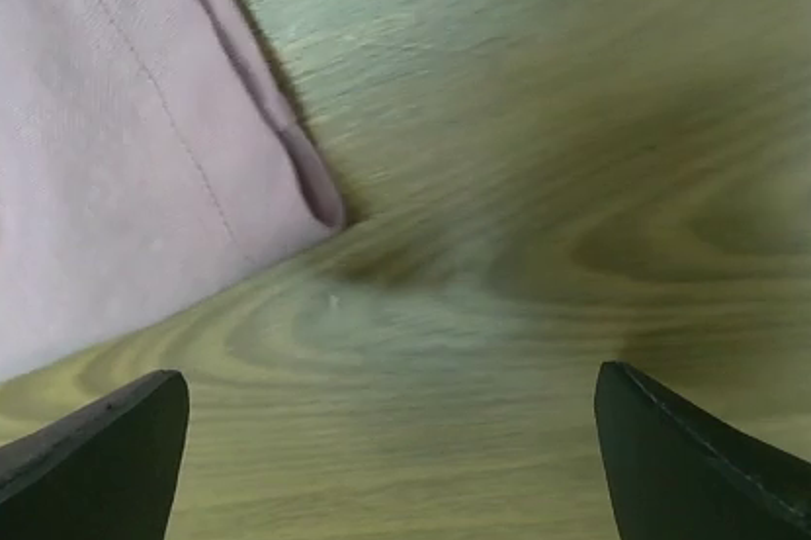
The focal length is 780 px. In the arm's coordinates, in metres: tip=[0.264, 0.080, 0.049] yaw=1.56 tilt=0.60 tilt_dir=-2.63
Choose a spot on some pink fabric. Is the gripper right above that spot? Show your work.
Pink fabric: at (49, 147)
Spot straight below the gripper: (424, 340)
Offset right in the picture ≈ -0.088 m
Offset up in the picture ≈ 0.039 m
Picture right, in the arm's axes = (cos(yaw), sin(yaw)) = (cos(1.56), sin(1.56)) = (0.011, 1.000)
Picture up, in the arm's axes = (-sin(yaw), cos(yaw)) = (-1.000, 0.011)
Move = offset right · picture right + offset up · picture up = -0.088 · (0.011, 1.000) + 0.039 · (-1.000, 0.011) = (-0.040, -0.088) m
Goal = tip + move = (0.264, 0.080) + (-0.040, -0.088) = (0.224, -0.008) m
Distance to move = √((-0.040)² + (-0.088)²) = 0.097 m
Lined up (within 0.02 m)? 0.097 ≥ 0.02, so no
